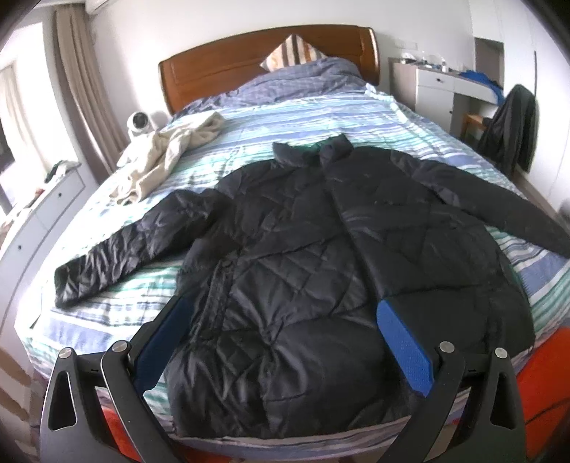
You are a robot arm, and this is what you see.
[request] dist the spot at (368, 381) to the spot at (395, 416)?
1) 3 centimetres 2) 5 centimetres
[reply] 2) 5 centimetres
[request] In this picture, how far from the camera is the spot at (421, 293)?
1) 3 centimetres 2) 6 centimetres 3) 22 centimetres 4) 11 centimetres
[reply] 3) 22 centimetres
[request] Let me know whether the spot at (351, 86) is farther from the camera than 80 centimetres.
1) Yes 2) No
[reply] 1) Yes
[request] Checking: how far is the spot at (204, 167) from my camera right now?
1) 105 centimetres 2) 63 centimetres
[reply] 2) 63 centimetres
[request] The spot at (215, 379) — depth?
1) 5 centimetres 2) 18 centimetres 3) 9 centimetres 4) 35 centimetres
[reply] 2) 18 centimetres
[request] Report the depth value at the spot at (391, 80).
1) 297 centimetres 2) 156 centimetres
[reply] 2) 156 centimetres
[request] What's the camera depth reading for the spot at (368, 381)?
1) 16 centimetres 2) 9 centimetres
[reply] 1) 16 centimetres
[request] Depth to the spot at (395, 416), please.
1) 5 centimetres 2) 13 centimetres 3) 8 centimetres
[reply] 2) 13 centimetres
